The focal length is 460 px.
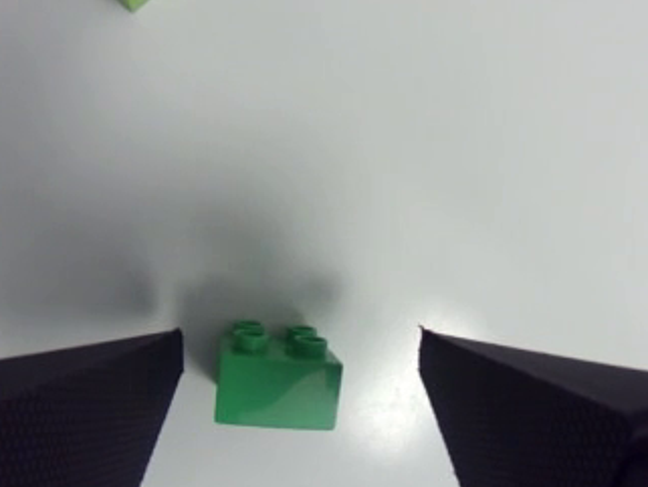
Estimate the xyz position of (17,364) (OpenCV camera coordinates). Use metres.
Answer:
(-0.051, 0.021, 0.063)

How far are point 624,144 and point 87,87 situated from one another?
0.217m

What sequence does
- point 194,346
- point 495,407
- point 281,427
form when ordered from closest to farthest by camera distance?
point 495,407, point 281,427, point 194,346

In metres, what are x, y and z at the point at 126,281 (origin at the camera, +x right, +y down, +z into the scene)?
(-0.061, 0.012, 0.134)

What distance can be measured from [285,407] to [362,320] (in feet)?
0.144

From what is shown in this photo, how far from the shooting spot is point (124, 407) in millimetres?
83

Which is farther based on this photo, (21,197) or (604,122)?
(604,122)

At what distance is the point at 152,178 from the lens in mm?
135

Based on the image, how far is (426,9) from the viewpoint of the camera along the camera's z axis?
0.152m

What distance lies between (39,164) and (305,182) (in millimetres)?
88

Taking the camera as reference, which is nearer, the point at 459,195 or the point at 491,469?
the point at 491,469

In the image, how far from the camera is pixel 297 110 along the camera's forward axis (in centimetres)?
14.3

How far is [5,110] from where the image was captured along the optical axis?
4.87 inches

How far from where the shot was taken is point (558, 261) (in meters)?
0.163

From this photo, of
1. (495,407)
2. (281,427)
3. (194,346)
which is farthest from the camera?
(194,346)

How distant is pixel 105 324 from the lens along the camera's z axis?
132 millimetres

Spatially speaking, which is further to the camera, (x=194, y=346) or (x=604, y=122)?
(x=604, y=122)

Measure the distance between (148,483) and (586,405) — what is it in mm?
140

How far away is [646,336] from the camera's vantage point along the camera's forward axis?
0.176 metres

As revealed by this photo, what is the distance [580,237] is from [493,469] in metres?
0.122

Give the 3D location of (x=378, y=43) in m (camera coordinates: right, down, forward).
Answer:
(0.019, -0.069, 0.148)

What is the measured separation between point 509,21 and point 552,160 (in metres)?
0.059

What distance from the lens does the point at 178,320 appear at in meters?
0.137
